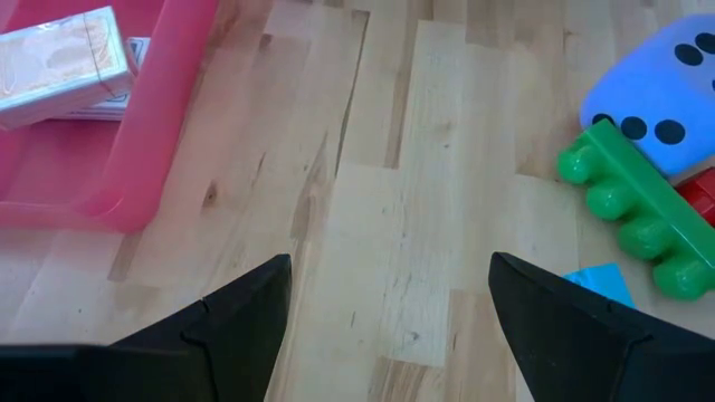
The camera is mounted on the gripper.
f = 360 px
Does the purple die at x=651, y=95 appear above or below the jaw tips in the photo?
Above

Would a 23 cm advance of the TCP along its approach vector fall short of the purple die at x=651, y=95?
No

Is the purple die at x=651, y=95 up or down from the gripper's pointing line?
Up

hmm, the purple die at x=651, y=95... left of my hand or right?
Right

